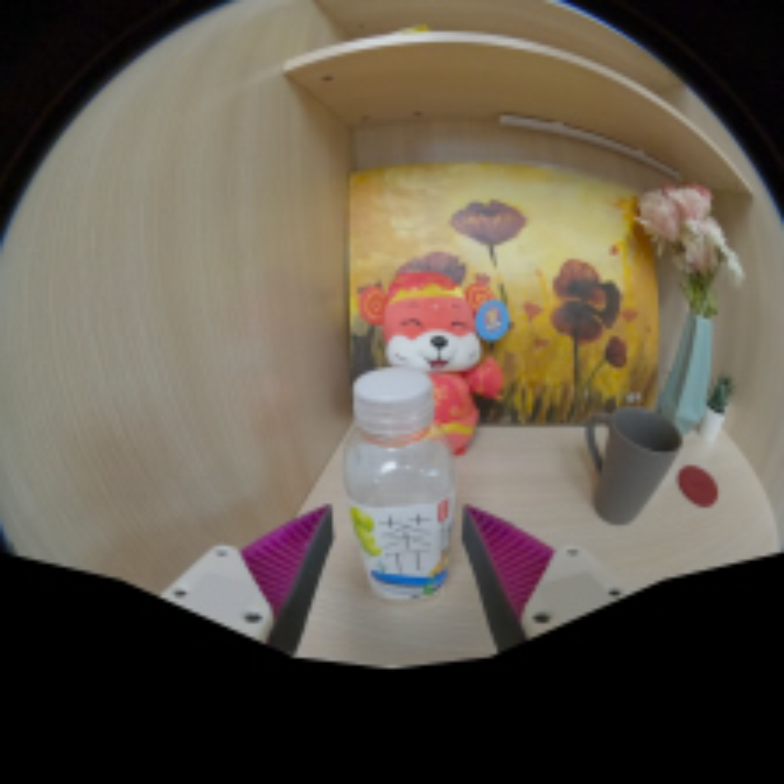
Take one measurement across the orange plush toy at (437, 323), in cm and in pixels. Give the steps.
True size ≈ 18.3 cm
Edge pixels: (403, 266), (481, 395)
Size in the image = √((481 − 403)² + (395 − 266)²) = 151 px
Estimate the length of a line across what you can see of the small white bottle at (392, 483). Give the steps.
True size ≈ 5.5 cm
Edge pixels: (348, 483), (453, 483)
Size in the image = 453 − 348 = 105 px
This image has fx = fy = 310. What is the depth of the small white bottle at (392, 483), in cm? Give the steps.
Distance = focal length × true size / size in the image = 310 × 5.5 / 105 = 16.2 cm
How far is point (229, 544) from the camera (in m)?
0.195
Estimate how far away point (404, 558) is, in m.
0.169
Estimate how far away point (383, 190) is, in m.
0.390
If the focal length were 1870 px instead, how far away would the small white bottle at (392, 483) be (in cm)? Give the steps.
Distance = focal length × true size / size in the image = 1870 × 5.5 / 105 = 98.0 cm
